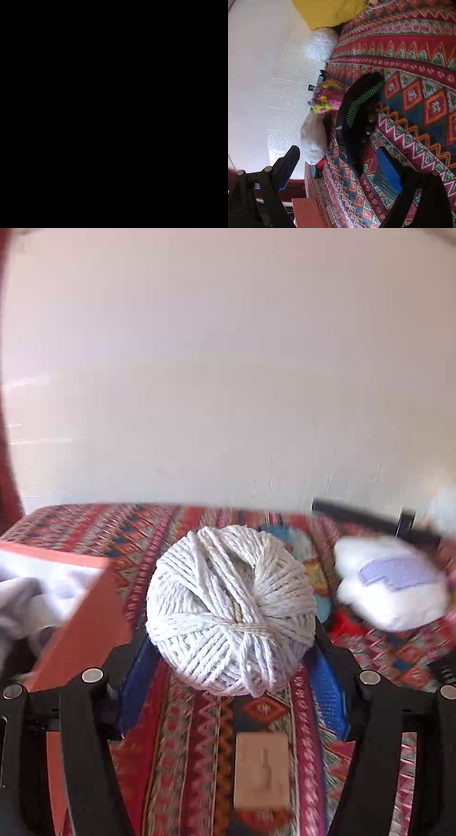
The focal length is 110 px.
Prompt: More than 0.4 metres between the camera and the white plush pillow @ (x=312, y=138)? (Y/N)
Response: N

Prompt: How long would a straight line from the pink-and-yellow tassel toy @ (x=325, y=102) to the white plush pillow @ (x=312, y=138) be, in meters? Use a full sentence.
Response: The actual distance between the pink-and-yellow tassel toy @ (x=325, y=102) and the white plush pillow @ (x=312, y=138) is close to 0.110 metres.

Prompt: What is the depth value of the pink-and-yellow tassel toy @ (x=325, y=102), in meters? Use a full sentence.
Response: The camera sees the pink-and-yellow tassel toy @ (x=325, y=102) at a depth of 0.244 metres.

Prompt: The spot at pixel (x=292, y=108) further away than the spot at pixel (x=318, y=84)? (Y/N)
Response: Y

